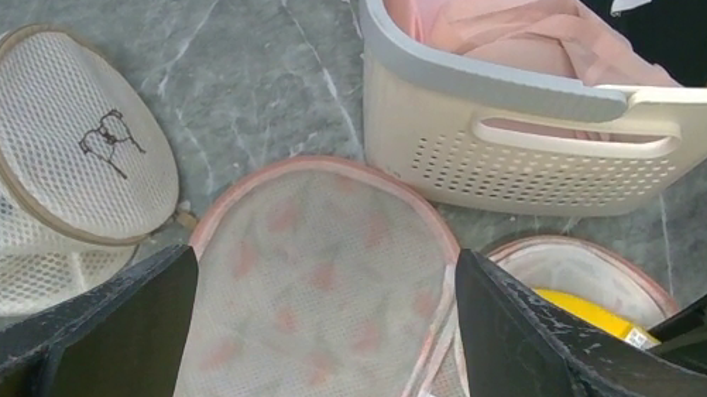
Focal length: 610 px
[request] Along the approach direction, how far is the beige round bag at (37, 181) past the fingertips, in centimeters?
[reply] I'd say 15 cm.
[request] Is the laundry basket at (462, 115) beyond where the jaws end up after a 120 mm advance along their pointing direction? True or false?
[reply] true
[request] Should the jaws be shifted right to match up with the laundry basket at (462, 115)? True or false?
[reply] true
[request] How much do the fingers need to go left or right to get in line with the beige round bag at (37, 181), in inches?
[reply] From here, 7 in to the left.
